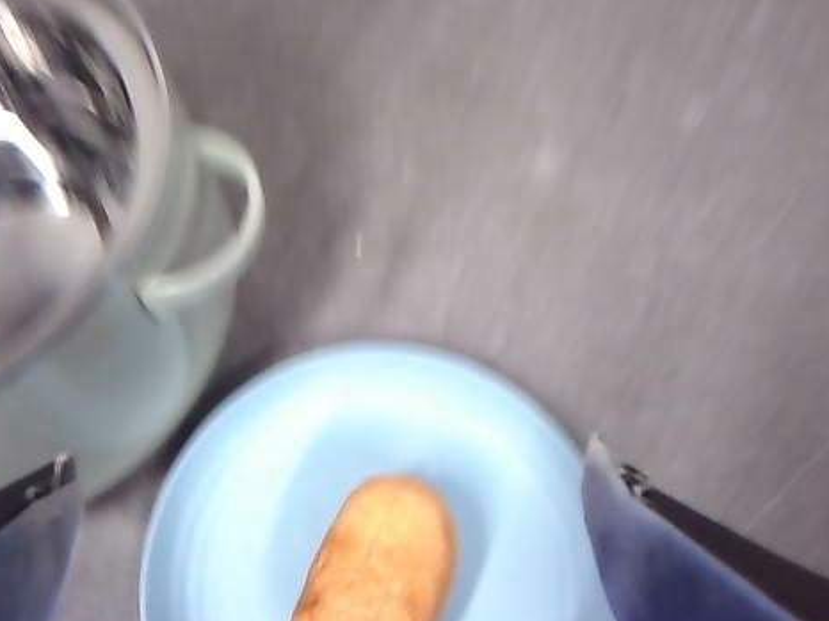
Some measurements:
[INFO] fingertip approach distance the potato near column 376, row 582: 5.0in
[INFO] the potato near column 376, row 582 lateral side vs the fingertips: right
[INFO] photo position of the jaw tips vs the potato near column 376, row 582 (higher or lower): higher
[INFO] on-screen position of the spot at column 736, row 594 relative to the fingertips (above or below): below
